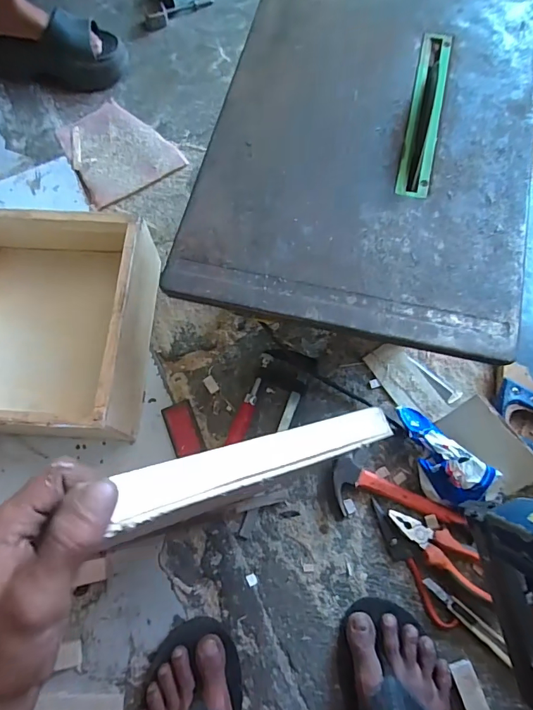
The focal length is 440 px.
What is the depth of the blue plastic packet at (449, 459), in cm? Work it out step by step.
Opposite edges: (395, 410), (500, 489)
Real size ≈ 16.7 cm
Apparent size = √((500 - 395)² + (489 - 410)²) = 131 px
Distance from the camera = focal length · real size / apparent size = 440 · 16.7 / 131 = 56.1 cm
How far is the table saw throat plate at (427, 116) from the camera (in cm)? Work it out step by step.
Opposite edges: (437, 35), (410, 197)
Real size ≈ 17.8 cm
Apparent size = √((437 - 410)² + (197 - 35)²) = 164 px
Distance from the camera = focal length · real size / apparent size = 440 · 17.8 / 164 = 47.8 cm
